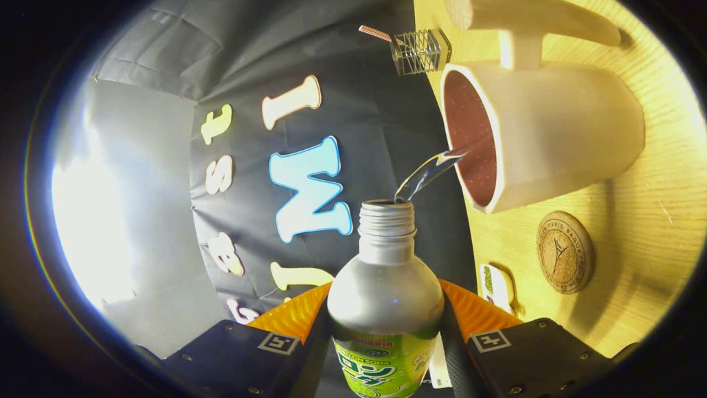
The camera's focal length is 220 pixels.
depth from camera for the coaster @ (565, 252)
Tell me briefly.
Measured from the camera, the coaster @ (565, 252) is 12.4 cm away.
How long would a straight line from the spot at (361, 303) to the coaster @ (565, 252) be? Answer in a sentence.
A straight line from the spot at (361, 303) to the coaster @ (565, 252) would be 17.9 cm long.
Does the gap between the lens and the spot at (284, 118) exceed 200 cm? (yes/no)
No
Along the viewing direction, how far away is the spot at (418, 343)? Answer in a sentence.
Seen from the camera, the spot at (418, 343) lies at a depth of 9.0 cm.
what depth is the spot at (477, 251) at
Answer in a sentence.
The camera is separated from the spot at (477, 251) by 38.4 cm.
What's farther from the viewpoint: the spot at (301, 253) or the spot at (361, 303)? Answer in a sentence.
Of the spot at (301, 253) and the spot at (361, 303), the one sitting further away is the spot at (301, 253).
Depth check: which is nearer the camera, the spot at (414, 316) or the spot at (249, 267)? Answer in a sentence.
Of the spot at (414, 316) and the spot at (249, 267), the lower depth value goes to the spot at (414, 316).
